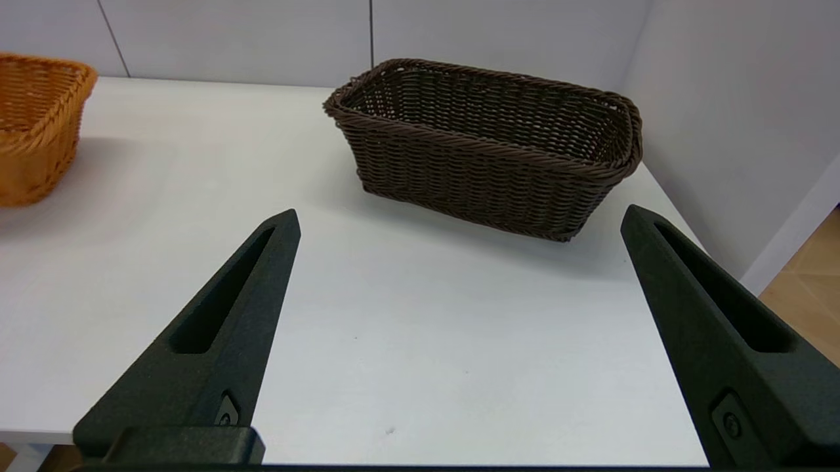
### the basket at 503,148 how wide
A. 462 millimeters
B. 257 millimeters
B. 257 millimeters

